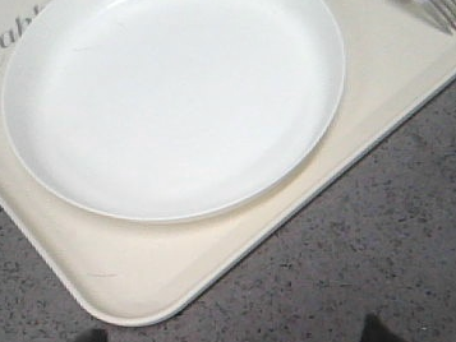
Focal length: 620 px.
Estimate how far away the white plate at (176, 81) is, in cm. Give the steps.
Physical size ≈ 18.2 cm
Edges: (4, 87), (341, 87)
Size in pixels = 341 - 4 = 337 px
Depth = focal length · physical size / size in pixels = 620 · 18.2 / 337 = 33.5 cm
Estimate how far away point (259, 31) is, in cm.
36.1
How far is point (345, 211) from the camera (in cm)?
30.8
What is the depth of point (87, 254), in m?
0.311
